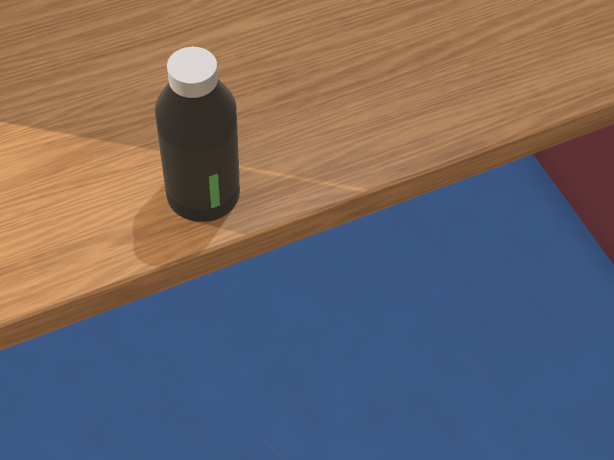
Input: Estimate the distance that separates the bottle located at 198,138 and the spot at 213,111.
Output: 1.9 cm
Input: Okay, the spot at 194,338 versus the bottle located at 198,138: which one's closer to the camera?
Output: The bottle located at 198,138
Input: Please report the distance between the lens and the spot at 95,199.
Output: 76.0 cm
